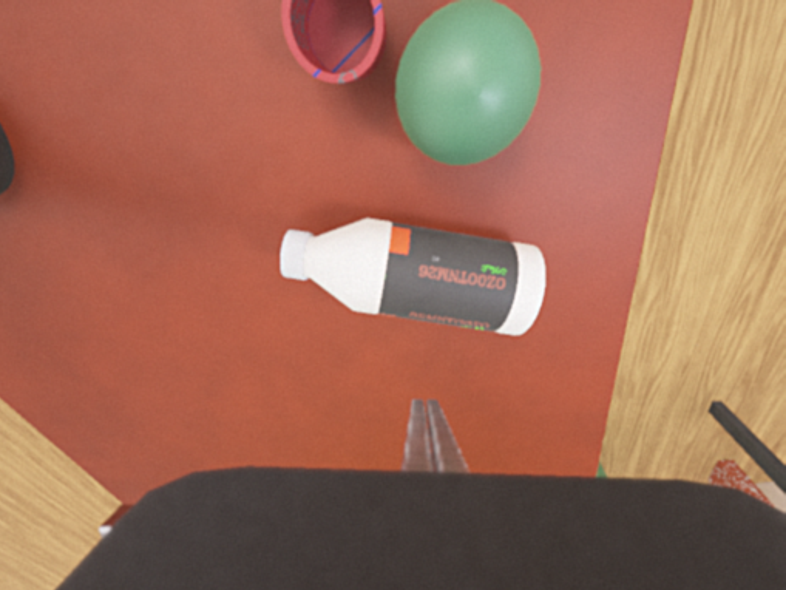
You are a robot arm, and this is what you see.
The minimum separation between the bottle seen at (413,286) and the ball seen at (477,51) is 4.0cm.
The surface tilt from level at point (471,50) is 24 deg.
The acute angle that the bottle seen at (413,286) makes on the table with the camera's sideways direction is 9 deg.
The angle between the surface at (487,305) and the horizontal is 4 deg.
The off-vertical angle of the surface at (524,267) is 36 deg.
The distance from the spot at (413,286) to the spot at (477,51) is 11.0cm.
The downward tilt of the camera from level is 58 deg.
